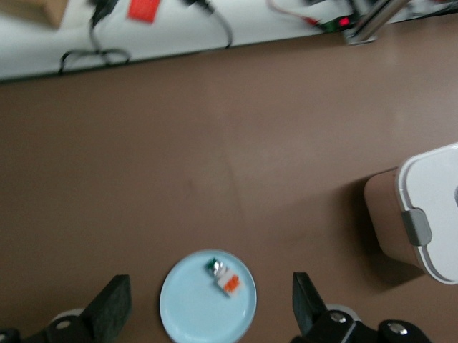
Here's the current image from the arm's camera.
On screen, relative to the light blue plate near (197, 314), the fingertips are higher.
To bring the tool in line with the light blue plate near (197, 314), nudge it left.
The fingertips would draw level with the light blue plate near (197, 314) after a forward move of 342 millimetres.
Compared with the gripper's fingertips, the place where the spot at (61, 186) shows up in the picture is higher.
